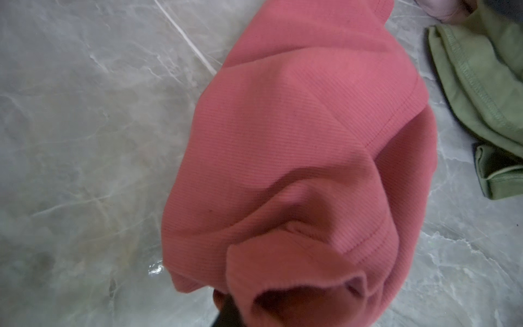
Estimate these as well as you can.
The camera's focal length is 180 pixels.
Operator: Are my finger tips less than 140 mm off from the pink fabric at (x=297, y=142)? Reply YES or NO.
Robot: YES
